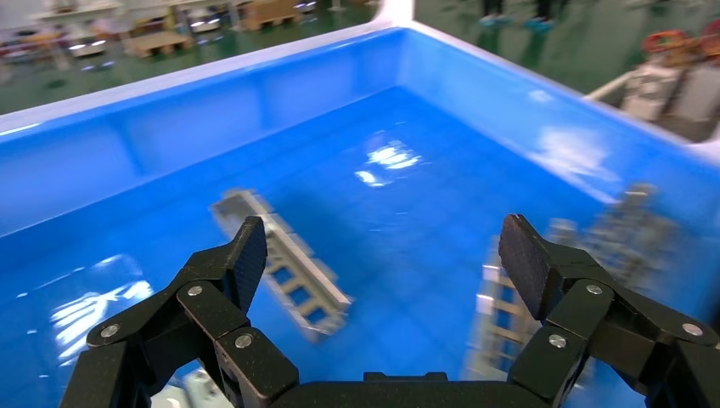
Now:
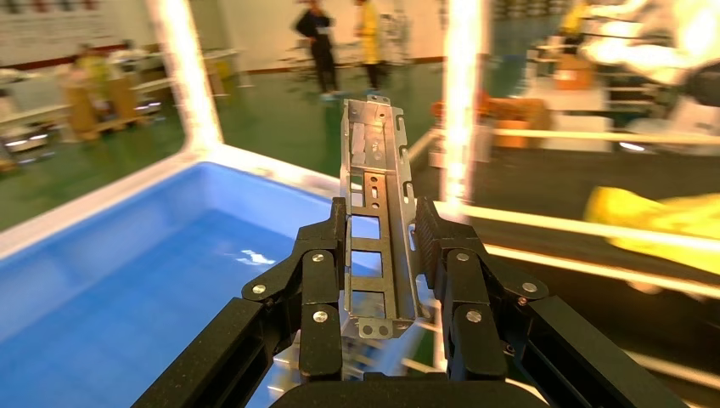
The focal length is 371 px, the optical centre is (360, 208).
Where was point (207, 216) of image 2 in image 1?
[395, 91]
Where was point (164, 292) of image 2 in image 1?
[348, 157]
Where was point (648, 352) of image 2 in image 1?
out of view
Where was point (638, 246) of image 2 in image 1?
out of view
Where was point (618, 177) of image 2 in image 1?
out of view
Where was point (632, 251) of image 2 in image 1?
out of view
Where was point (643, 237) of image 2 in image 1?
out of view
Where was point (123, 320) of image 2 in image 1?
[307, 174]
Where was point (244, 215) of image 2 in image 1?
[439, 98]
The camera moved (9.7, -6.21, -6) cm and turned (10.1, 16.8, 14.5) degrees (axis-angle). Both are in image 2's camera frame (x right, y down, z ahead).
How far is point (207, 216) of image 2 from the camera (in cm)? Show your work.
Same point in image 1: (395, 91)
Lens distortion: small
Corrected for the turn = (395, 91) rotated by (-10.1, -16.8, -14.5) degrees = (265, 166)
Shift in x = 265 - 207 = 58 px
Pixels from centre = 265 - 360 = -95 px
Depth = (focal length * move right - pixels from centre * move ahead) / shift = (371 * 9.7 - (-95) * (-6)) / 58 = (3598.7 - 570) / 58 = 3028.7 / 58 = 52.2 cm
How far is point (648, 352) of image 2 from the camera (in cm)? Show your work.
Same point in image 1: out of view, so can't triangulate
Depth ≈ 109.9 cm
